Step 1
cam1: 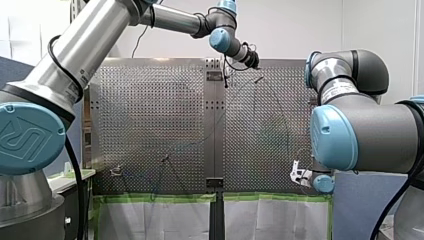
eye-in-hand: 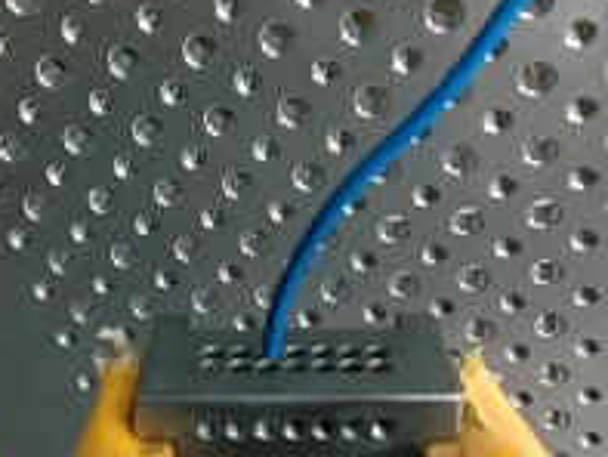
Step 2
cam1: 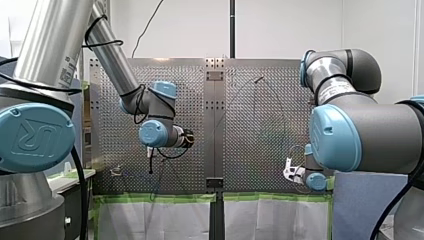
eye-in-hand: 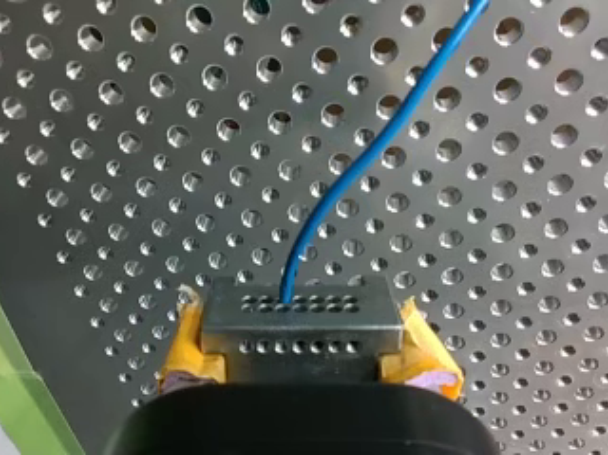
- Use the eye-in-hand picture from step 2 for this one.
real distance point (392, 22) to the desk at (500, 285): 12.3 cm
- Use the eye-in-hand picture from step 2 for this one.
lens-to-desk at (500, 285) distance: 25.1 cm
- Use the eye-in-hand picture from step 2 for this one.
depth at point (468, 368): 28.1 cm
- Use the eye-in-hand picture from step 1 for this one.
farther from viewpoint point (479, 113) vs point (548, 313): Point (548, 313)
